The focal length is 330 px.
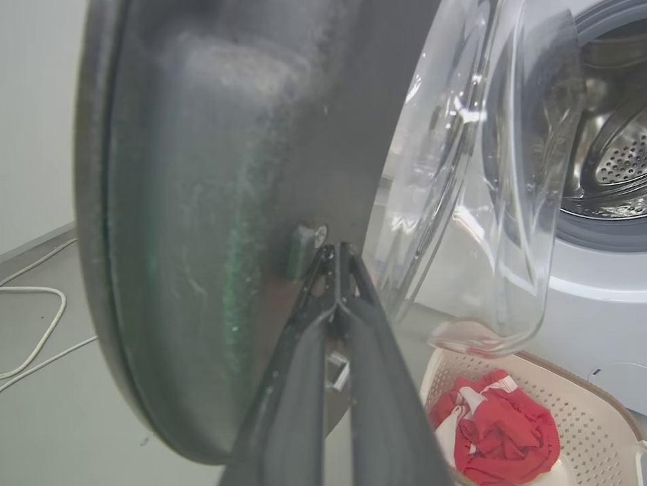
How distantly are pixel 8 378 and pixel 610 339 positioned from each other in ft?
3.494

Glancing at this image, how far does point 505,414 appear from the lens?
1.541 ft

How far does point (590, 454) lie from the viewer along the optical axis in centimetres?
47.4

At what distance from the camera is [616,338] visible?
51.3 cm

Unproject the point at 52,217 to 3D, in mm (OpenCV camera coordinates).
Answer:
(-617, -58, 769)

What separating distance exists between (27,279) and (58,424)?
1.375ft

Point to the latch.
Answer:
[320,236]

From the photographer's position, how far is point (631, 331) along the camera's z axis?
494 millimetres

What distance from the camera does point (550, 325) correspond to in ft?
1.818

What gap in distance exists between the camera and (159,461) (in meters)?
0.517

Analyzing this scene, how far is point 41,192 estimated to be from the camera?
728 millimetres

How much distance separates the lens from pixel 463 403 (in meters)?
0.496

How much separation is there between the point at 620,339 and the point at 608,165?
43.6cm

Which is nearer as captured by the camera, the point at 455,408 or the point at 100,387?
the point at 455,408

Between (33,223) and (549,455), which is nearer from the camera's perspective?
(549,455)

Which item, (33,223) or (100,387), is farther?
(33,223)

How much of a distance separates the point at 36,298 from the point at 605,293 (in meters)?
1.128

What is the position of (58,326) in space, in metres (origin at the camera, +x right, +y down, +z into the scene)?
(-0.548, 0.173, 0.703)
